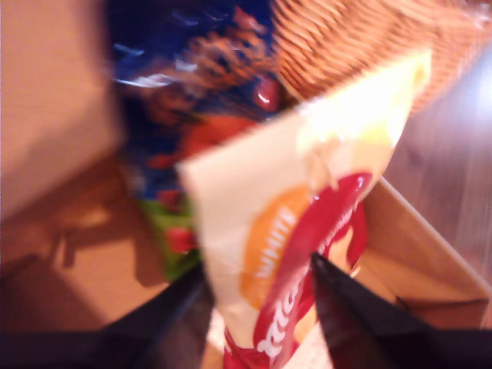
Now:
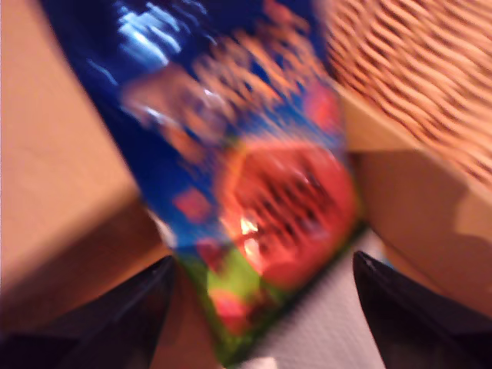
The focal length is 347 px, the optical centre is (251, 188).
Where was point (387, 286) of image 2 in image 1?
on the gripper
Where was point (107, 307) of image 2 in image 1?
on the gripper
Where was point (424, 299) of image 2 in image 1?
on the gripper
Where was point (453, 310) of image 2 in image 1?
on the gripper
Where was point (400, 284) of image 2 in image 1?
on the gripper
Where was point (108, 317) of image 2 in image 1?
on the gripper
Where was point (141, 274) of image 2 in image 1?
on the gripper
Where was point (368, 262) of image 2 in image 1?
on the gripper
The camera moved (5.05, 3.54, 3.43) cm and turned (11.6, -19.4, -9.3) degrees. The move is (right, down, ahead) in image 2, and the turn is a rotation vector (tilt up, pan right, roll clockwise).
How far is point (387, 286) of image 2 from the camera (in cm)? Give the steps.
Match in image 1: it moves with the camera, so can't triangulate
Depth ≈ 10.3 cm
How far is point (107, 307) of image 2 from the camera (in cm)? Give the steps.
Match in image 1: it moves with the camera, so can't triangulate
Depth ≈ 9.2 cm
